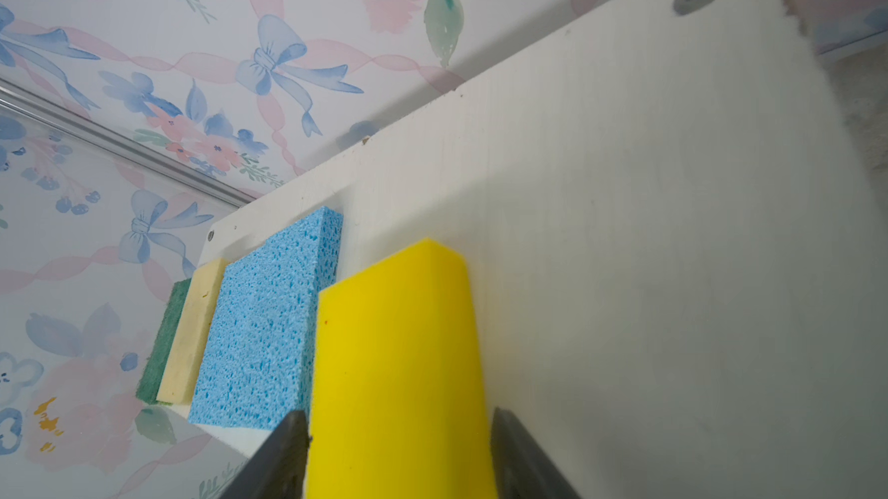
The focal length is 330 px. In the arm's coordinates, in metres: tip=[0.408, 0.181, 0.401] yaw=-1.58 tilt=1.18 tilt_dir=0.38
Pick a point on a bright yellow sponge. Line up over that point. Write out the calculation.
Bright yellow sponge: pixel (398, 458)
Where the gripper would land: (418, 430)
Error right in the picture ≈ -0.007 m
Error up in the picture ≈ -0.007 m
Picture right, in the arm's axes = (cos(yaw), sin(yaw)) = (cos(-1.58), sin(-1.58)) = (-0.009, -1.000)
Picture up, in the arm's axes = (-sin(yaw), cos(yaw)) = (1.000, -0.009)
Move = error right × picture right + error up × picture up = -0.007 × (-0.009, -1.000) + (-0.007) × (1.000, -0.009) = (-0.007, 0.007) m
Target = tip + move = (0.408, 0.181) + (-0.007, 0.007) = (0.401, 0.188) m
Length of the move = √((-0.007)² + 0.007²) = 0.010 m
Lined up to begin with (within 0.02 m)? 0.010 < 0.02, so yes
